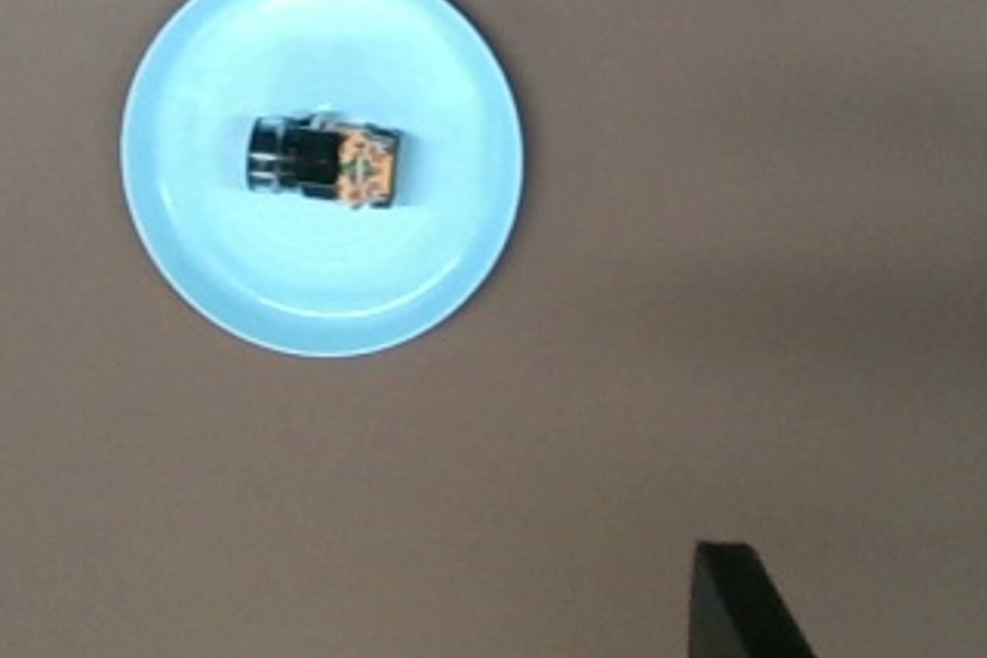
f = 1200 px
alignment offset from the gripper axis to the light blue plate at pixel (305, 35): 40 millimeters to the left and 84 millimeters up
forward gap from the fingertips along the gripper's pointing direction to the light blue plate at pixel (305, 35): 390 millimeters
